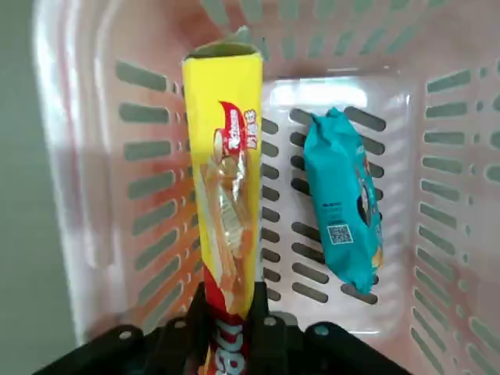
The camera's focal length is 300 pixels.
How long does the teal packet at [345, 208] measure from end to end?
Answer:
125 millimeters.
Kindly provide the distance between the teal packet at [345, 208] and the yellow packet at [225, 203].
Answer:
Looks like 104 millimeters.
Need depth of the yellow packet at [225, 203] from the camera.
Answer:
123 millimeters or so.
